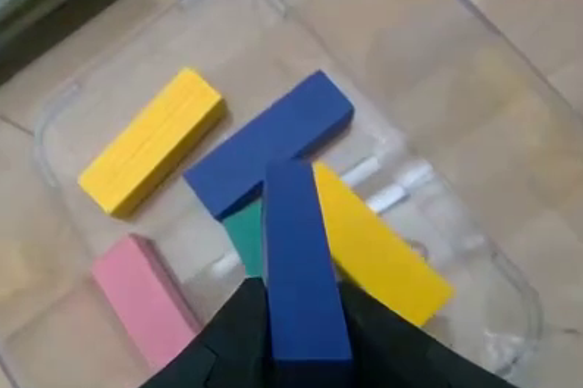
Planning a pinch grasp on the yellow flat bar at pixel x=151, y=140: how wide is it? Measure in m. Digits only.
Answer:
0.028
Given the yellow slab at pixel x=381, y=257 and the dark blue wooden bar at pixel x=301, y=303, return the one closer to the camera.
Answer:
dark blue wooden bar
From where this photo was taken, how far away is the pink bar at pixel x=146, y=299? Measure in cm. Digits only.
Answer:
20.3
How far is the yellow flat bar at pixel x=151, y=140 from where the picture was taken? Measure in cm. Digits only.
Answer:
21.0
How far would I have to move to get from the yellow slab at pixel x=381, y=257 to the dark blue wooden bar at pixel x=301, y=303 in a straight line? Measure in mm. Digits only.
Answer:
107
